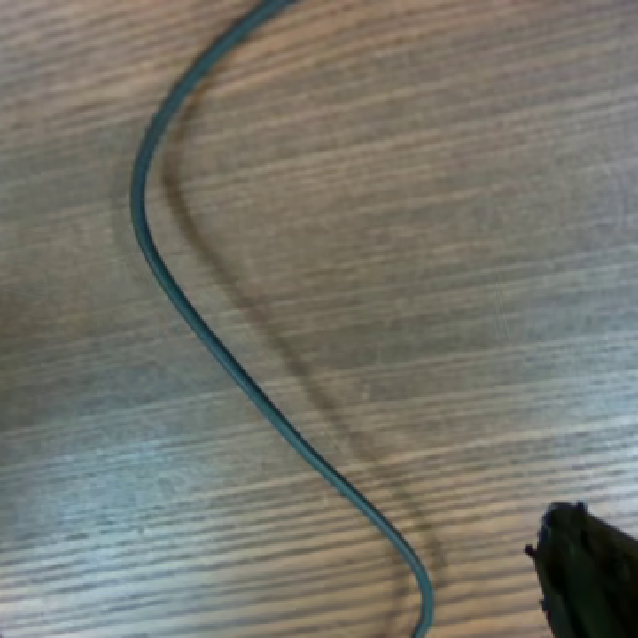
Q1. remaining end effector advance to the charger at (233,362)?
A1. 70 mm

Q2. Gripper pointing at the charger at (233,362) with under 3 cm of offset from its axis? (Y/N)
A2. Y

